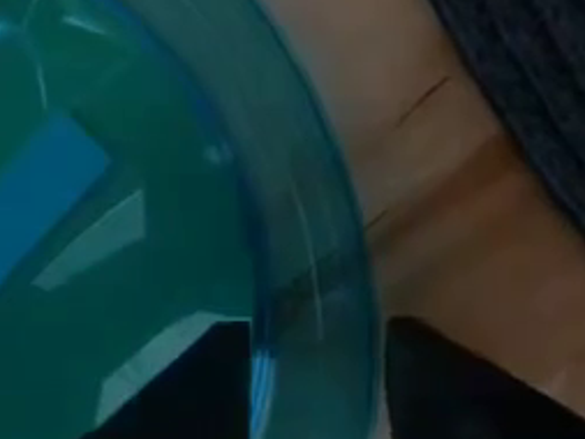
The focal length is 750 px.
In this picture, how far from the camera is pixel (477, 95), in cm?
Answer:
9.6 cm
Distance, pixel (28, 123) to pixel (489, 10), in cm?
Answer:
6.7 cm
So how far is pixel (447, 15) from pixel (109, 287), in cm?
Answer:
6.2 cm
So how far away from us is pixel (447, 15) in this picture, in cm?
Answer:
9.3 cm
